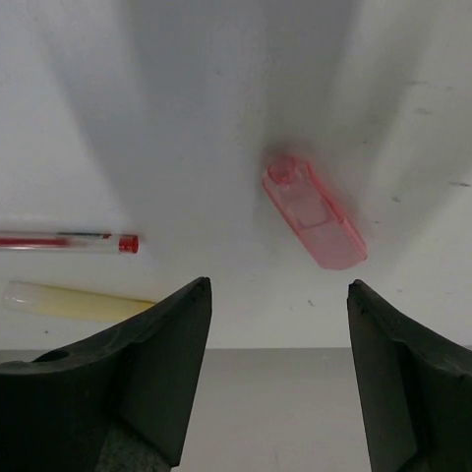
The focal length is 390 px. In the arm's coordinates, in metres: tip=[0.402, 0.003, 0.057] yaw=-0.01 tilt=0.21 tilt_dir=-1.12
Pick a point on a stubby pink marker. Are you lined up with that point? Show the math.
Stubby pink marker: at (314, 212)
Going straight down, the gripper lands at: (272, 211)
Gap right in the image ~ 0.018 m
Gap up in the image ~ 0.000 m
Image right, in the arm's axes = (cos(yaw), sin(yaw)) = (cos(-0.01), sin(-0.01)) = (1.000, -0.010)
Image up, in the arm's axes = (-sin(yaw), cos(yaw)) = (0.010, 1.000)
Move = gap right * image right + gap up * image up = 0.018 * (1.000, -0.010) + 0.000 * (0.010, 1.000) = (0.018, 0.000) m
Target = tip + move = (0.402, 0.003) + (0.018, 0.000) = (0.420, 0.003) m
Distance to move = sqrt(0.018**2 + 0.000**2) = 0.018 m
Lined up (within 0.02 m)? 0.018 < 0.02, so yes
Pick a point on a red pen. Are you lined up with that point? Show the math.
Red pen: at (53, 241)
Going straight down, the gripper lands at: (272, 211)
Gap right in the image ~ -0.109 m
Gap up in the image ~ -0.025 m
Image right, in the arm's axes = (cos(yaw), sin(yaw)) = (cos(-0.01), sin(-0.01)) = (1.000, -0.010)
Image up, in the arm's axes = (-sin(yaw), cos(yaw)) = (0.010, 1.000)
Move = gap right * image right + gap up * image up = -0.109 * (1.000, -0.010) + (-0.025) * (0.010, 1.000) = (-0.109, -0.024) m
Target = tip + move = (0.402, 0.003) + (-0.109, -0.024) = (0.293, -0.021) m
Distance to move = sqrt((-0.109)**2 + (-0.024)**2) = 0.112 m
Lined up (within 0.02 m)? 0.112 >= 0.02, so no
